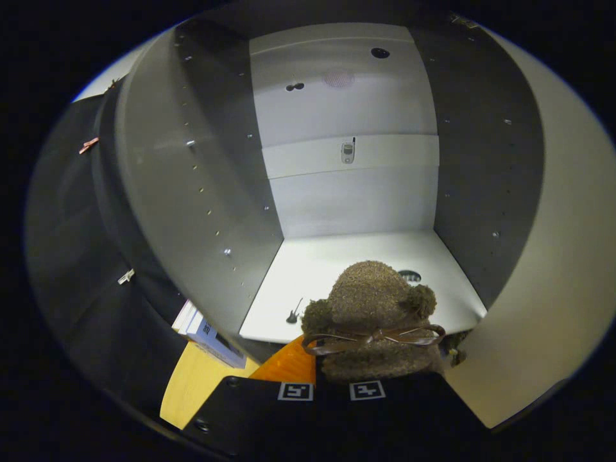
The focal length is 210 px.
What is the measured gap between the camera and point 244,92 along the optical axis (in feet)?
0.978

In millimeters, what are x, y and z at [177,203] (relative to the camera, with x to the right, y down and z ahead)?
(-132, -32, 181)

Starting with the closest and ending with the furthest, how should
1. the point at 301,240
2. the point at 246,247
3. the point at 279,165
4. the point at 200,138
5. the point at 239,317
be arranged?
the point at 200,138
the point at 239,317
the point at 246,247
the point at 279,165
the point at 301,240

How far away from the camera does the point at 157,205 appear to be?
15.4 centimetres

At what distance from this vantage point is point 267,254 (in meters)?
0.401

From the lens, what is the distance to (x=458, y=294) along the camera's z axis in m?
0.242

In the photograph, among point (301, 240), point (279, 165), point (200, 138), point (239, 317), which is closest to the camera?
point (200, 138)

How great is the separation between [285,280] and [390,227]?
0.874ft

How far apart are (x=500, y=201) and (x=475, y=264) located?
0.126 meters

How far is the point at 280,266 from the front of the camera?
0.400m

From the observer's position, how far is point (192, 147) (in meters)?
0.197

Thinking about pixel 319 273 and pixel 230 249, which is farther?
pixel 319 273

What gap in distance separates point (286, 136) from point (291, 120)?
39mm

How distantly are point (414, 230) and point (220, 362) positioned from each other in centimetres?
66.5

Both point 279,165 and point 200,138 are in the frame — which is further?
point 279,165

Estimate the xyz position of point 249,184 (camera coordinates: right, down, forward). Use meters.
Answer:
(-0.101, -0.092, 0.347)

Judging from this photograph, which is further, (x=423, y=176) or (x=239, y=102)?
(x=423, y=176)

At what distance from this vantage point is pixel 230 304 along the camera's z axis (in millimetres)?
247

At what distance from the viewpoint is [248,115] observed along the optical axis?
326 millimetres

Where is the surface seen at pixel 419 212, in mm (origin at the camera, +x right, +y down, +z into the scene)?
(243, -49, 413)

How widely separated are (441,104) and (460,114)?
0.226ft

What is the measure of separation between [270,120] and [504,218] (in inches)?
17.10

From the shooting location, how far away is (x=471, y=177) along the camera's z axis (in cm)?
23.5
